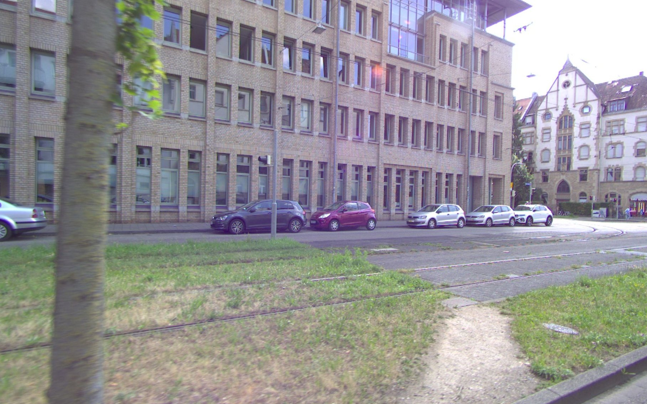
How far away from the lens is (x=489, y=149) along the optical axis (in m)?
29.6

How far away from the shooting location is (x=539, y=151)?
2449 inches

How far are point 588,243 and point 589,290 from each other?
8911mm

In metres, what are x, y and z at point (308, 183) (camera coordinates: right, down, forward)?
(-0.92, -1.10, 21.51)

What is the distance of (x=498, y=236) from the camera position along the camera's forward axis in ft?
48.0

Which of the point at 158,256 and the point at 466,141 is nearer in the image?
the point at 158,256

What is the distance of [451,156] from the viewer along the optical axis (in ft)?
90.3

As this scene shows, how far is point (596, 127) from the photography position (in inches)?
2200

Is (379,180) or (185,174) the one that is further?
(379,180)

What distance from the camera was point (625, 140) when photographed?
174ft

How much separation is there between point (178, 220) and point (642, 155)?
64490 mm

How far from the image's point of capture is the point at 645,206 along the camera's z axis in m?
46.1

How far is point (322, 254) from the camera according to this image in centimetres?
827

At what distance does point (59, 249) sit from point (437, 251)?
956 cm

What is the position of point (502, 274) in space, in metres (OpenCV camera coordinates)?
(3.63, 1.42, 7.07)

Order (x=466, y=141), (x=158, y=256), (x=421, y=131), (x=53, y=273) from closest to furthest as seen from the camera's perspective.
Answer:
(x=53, y=273), (x=158, y=256), (x=421, y=131), (x=466, y=141)

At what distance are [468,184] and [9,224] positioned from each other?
96.7 feet

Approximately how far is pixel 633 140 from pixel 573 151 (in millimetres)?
7609

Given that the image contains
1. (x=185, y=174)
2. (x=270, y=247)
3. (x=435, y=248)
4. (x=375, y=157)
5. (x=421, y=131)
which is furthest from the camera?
(x=421, y=131)

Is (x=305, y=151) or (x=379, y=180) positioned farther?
(x=379, y=180)

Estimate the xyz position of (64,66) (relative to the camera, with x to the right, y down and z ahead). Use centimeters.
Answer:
(-119, -60, 163)

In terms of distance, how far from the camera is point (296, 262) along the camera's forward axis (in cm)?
764

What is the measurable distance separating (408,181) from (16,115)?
22.0 m
